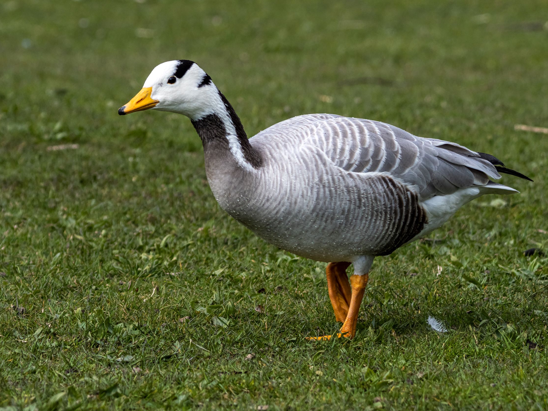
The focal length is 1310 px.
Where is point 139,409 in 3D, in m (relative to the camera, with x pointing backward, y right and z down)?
(-7.30, -0.75, 1.13)

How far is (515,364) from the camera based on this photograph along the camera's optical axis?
8.27 m

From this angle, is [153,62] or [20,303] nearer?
[20,303]

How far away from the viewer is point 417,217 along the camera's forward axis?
29.8 feet

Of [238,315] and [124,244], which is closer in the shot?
[238,315]

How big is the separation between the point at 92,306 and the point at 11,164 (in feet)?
20.9

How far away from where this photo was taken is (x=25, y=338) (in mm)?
8796

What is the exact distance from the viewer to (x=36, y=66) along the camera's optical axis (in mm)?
26396

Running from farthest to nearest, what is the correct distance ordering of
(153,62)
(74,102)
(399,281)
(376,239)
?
(153,62)
(74,102)
(399,281)
(376,239)

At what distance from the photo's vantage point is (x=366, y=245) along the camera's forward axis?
28.9ft

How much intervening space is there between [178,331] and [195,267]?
2.28 metres

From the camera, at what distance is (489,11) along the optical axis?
35100 mm

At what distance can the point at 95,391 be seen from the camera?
7.47 meters

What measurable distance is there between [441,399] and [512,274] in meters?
3.84

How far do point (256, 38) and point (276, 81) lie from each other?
7.93 metres

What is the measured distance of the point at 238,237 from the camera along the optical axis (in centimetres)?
1264

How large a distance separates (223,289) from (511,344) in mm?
2676

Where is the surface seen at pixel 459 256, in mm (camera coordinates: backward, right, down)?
(-11899, 1686, 463)

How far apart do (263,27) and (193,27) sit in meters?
1.94

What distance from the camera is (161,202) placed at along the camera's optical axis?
46.2 ft

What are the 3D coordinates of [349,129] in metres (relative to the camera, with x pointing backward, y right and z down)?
(-8.98, 0.52, -0.52)

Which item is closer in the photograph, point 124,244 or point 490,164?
point 490,164

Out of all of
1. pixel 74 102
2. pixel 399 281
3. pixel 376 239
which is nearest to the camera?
pixel 376 239
